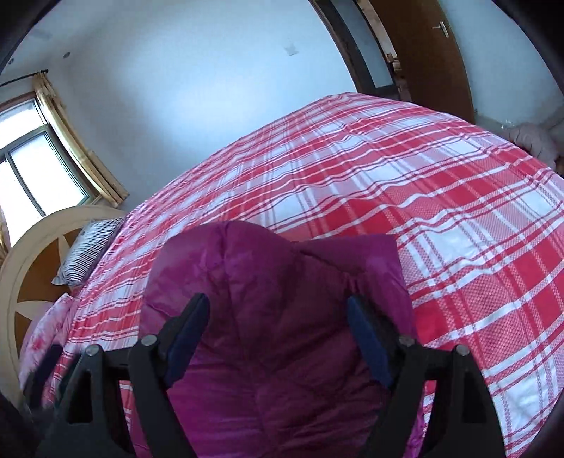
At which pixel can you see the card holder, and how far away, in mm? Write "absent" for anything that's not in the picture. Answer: absent
